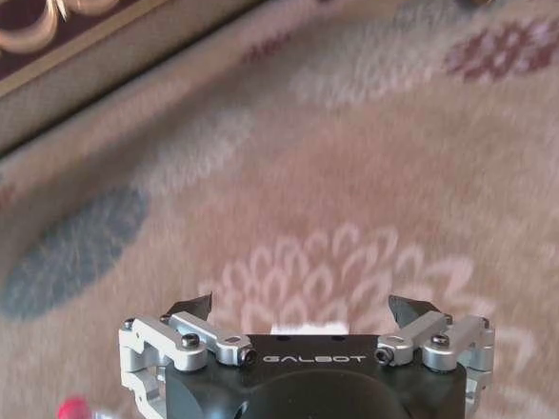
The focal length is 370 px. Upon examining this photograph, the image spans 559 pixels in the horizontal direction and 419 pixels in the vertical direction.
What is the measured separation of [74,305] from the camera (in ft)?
2.081

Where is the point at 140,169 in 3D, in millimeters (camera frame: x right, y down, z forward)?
(-352, -100, 949)

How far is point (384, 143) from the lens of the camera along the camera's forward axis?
616 mm

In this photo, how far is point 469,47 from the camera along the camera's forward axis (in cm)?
72.9

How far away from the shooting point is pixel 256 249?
0.553 m

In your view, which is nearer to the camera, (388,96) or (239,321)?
(239,321)

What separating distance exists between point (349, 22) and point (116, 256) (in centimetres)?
91.7

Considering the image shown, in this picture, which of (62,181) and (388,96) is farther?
(62,181)

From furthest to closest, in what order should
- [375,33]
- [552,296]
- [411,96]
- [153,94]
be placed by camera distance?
[153,94]
[375,33]
[411,96]
[552,296]

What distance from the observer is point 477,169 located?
1.623ft

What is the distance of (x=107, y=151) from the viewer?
3.859 feet

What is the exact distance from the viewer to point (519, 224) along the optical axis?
0.411 metres

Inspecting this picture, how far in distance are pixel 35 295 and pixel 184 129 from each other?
53.6cm

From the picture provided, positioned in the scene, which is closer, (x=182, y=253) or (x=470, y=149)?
(x=470, y=149)

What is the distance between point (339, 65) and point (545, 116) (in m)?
0.512

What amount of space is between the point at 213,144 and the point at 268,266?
0.447m

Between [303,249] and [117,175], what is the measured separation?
671 mm

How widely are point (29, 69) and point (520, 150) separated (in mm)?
707

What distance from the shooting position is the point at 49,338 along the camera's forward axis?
59.8cm

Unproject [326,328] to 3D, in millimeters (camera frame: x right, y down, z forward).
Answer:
(52, 132, 412)

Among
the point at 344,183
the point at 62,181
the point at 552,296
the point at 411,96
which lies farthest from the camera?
the point at 62,181

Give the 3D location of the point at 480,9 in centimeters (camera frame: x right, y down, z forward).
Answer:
(44.4, -44.4, 82.5)

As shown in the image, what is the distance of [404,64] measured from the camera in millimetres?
788
